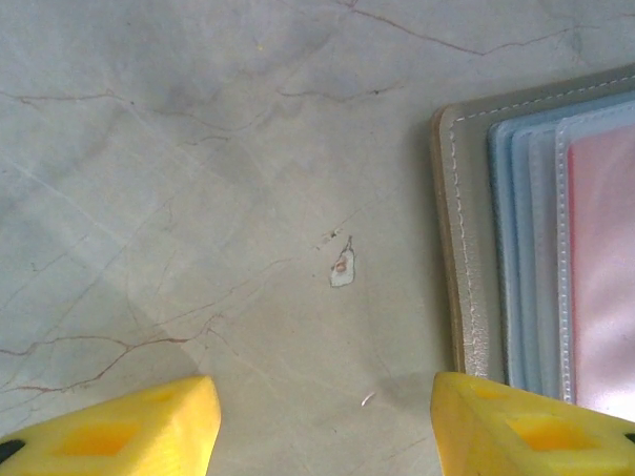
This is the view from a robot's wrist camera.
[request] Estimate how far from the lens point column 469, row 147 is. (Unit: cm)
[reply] Its depth is about 9.2 centimeters.
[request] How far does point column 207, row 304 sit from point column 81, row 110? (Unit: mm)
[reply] It comes to 44 millimeters.
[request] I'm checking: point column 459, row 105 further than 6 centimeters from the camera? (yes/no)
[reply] Yes
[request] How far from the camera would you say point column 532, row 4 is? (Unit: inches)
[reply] Maybe 3.5 inches.
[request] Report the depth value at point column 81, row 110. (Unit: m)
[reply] 0.074 meters from the camera.
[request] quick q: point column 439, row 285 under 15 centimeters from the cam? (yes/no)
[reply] Yes
